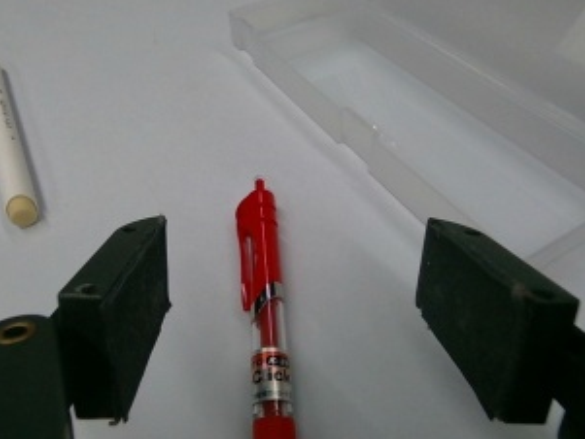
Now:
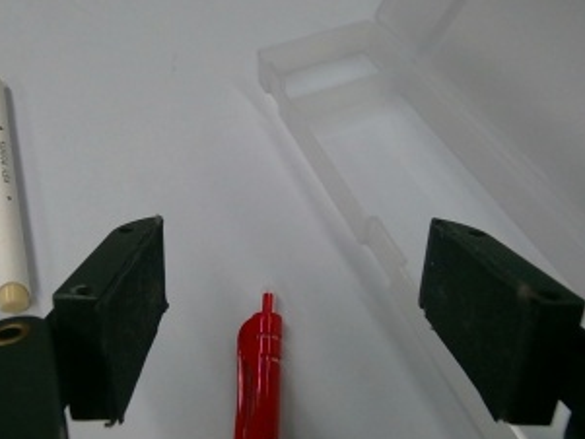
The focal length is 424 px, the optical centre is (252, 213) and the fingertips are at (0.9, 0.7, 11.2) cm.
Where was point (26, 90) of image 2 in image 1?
[20, 71]
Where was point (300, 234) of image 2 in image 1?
[283, 142]
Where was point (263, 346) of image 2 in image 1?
[261, 214]
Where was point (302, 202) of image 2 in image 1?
[282, 121]
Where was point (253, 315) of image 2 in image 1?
[249, 194]
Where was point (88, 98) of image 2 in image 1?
[79, 69]
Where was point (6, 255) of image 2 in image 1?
[13, 176]
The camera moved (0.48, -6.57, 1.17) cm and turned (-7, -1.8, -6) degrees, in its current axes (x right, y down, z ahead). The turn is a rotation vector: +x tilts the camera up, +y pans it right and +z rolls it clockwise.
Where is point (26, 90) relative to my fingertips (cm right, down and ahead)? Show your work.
Match in image 1: (20, 71)
Lens distortion: small
Without the rotation = (20, 71) rotated by (7, 1.8, 6) degrees = (44, -11)
Parallax in y = -11 - 90 = -101 px
Pixels from centre = -11 - 213 = -224 px
Depth = (focal length * move down - pixels from centre * move ahead) / parallax = (424 * (-6.57) - (-224) * 1.17) / (-101) = (-2785.68 - (-262.08)) / (-101) = -2523.6 / (-101) = 25.0 cm
Right of the camera = (x - centre x) * depth / focal length = (26 - 252) * 25.0 / 424 = -13.3 cm
Down from the camera = (y - centre y) * depth / focal length = (90 - 213) * 25.0 / 424 = -7.3 cm
Offset = (right, down, depth) - fingertips = (-13.3, -7.3, 25.0) - (0.9, 0.7, 11.2) = (-14.2, -8.0, 13.8) cm
Is that point where the fingertips would close? no
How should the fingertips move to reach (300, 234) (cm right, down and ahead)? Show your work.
Match in image 1: (283, 142)
Lens distortion: small
Without the rotation = (283, 142) rotated by (7, 1.8, 6) degrees = (308, 92)
Parallax in y = 92 - 234 = -142 px
Pixels from centre = 92 - 213 = -121 px
Depth = (focal length * move down - pixels from centre * move ahead) / parallax = (424 * (-6.57) - (-121) * 1.17) / (-142) = (-2785.68 - (-141.57)) / (-142) = -2644.11 / (-142) = 18.6 cm
Right of the camera = (x - centre x) * depth / focal length = (300 - 252) * 18.6 / 424 = 2.1 cm
Down from the camera = (y - centre y) * depth / focal length = (234 - 213) * 18.6 / 424 = 0.9 cm
Offset = (right, down, depth) - fingertips = (2.1, 0.9, 18.6) - (0.9, 0.7, 11.2) = (1.2, 0.2, 7.4) cm
Is that point where the fingertips would close? no
